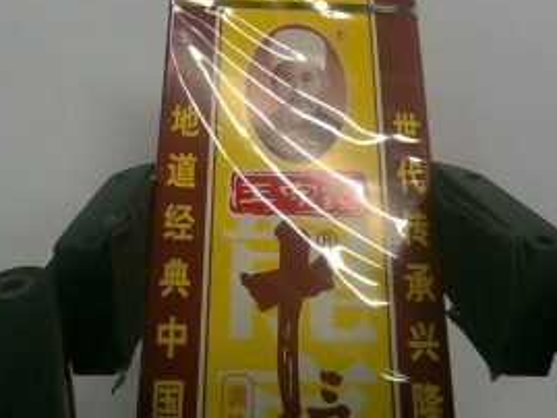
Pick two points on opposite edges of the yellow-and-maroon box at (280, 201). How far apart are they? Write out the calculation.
Real size ≈ 5.4 cm
Edges: (156, 201), (429, 201)
Size in the image = 429 − 156 = 273 px
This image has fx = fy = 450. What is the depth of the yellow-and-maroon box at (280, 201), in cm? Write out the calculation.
Depth = focal length × real size / size in the image = 450 × 5.4 / 273 = 8.9 cm
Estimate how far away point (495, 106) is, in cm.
17.5
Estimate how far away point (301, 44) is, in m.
0.100
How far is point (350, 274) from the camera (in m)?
0.085
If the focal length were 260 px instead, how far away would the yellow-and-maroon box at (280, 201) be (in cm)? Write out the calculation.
Depth = focal length × real size / size in the image = 260 × 5.4 / 273 = 5.1 cm
